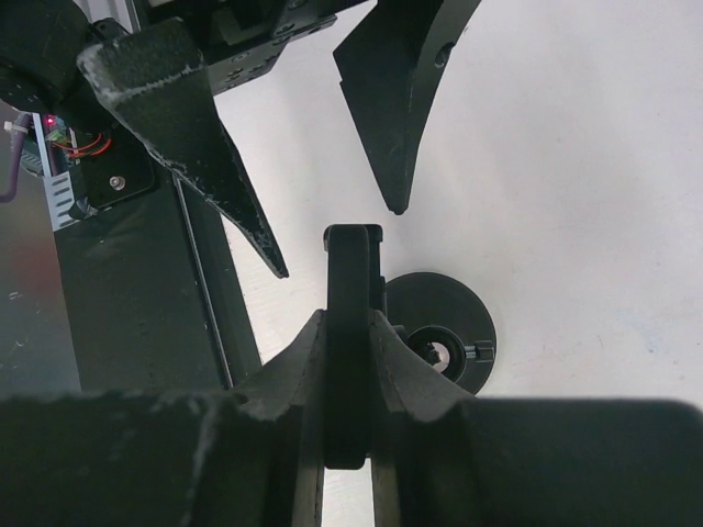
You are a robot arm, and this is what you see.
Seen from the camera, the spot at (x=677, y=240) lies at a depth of 13.4 inches.
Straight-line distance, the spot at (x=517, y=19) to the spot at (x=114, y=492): 18.4 inches.
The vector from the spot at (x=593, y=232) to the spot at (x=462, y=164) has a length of 4.8 inches.
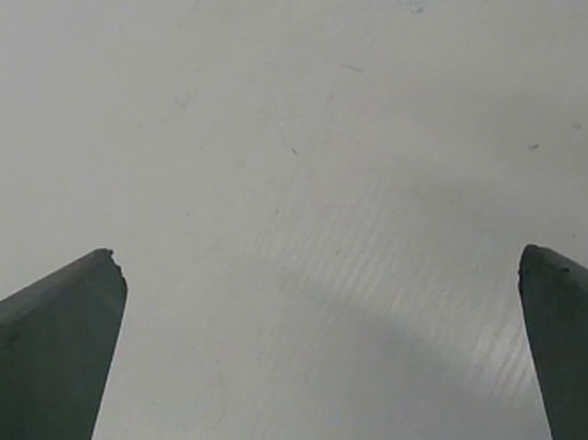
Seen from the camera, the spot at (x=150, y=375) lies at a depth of 11.8 inches.
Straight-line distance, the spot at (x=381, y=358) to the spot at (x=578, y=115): 4.5 inches.
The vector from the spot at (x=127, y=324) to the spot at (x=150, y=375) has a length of 1.0 inches.
